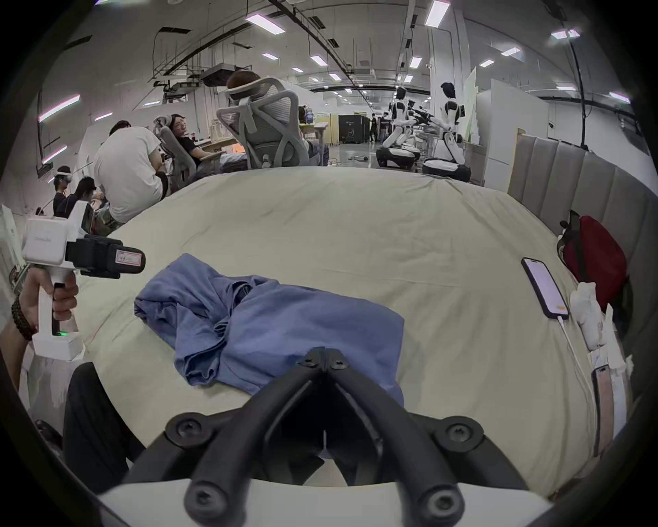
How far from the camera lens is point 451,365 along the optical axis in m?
0.167

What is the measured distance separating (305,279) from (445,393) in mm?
232

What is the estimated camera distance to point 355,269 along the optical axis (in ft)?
0.981

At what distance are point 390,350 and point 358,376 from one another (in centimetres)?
7.8

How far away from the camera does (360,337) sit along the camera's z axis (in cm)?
14.8

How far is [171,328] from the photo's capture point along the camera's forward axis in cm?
18.4

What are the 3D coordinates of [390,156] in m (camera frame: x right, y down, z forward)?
(1.082, -1.882, 2.985)

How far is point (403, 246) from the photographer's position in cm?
34.4

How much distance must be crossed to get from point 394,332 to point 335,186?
0.592 m

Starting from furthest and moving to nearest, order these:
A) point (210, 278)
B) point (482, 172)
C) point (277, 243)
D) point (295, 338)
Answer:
1. point (482, 172)
2. point (277, 243)
3. point (210, 278)
4. point (295, 338)

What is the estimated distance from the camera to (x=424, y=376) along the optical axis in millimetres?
163

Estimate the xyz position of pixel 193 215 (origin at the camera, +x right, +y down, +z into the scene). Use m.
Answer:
(-0.461, -0.163, 0.547)

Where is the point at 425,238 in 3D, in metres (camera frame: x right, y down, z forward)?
(0.196, -0.052, 0.366)

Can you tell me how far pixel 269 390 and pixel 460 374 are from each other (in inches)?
7.87

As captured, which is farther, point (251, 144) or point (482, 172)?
point (482, 172)

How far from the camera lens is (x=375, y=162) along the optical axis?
350.2 cm

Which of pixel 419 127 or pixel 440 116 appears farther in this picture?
pixel 419 127

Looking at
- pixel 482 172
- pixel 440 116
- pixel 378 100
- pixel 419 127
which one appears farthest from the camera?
pixel 378 100

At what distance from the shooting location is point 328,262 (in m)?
0.314

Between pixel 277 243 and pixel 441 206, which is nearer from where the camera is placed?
pixel 277 243

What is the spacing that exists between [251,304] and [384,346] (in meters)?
0.125

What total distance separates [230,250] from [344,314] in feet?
0.972

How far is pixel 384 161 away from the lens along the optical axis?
3.095m
